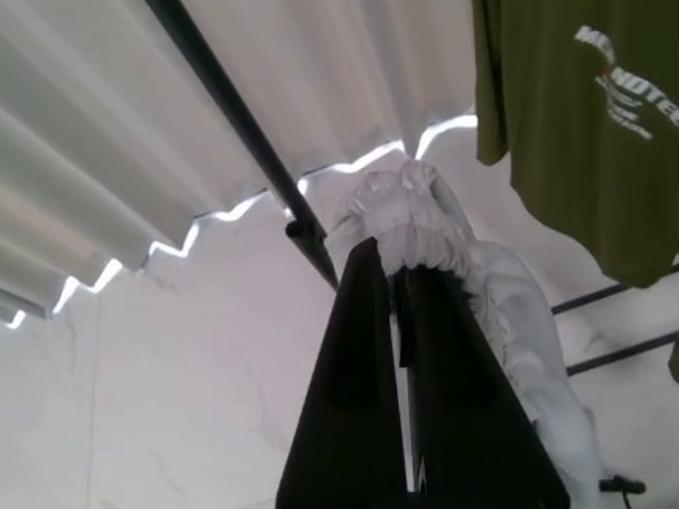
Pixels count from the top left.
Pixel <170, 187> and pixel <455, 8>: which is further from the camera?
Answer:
pixel <170, 187>
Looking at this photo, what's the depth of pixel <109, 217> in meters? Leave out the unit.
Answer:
1.5
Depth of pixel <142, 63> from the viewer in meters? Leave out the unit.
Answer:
1.1
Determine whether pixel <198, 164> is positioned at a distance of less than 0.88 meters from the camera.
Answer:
no
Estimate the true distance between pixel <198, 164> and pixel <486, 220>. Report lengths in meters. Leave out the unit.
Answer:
0.8
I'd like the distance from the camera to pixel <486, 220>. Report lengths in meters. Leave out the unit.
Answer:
1.3
